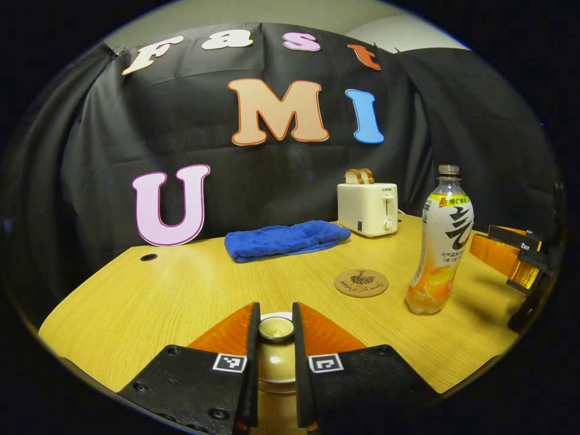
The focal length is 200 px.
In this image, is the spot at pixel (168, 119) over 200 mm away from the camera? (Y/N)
Y
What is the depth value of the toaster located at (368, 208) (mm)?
Roughly 547 mm
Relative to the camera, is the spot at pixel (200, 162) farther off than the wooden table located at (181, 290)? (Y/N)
Y
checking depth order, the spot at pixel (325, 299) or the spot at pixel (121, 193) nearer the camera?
The spot at pixel (325, 299)
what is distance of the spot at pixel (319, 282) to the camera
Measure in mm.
Roughly 329 mm
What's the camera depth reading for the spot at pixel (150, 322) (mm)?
Roughly 185 mm
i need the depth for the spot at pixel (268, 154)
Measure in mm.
Roughly 675 mm
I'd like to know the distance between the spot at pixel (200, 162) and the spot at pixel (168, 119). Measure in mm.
Roughly 259 mm
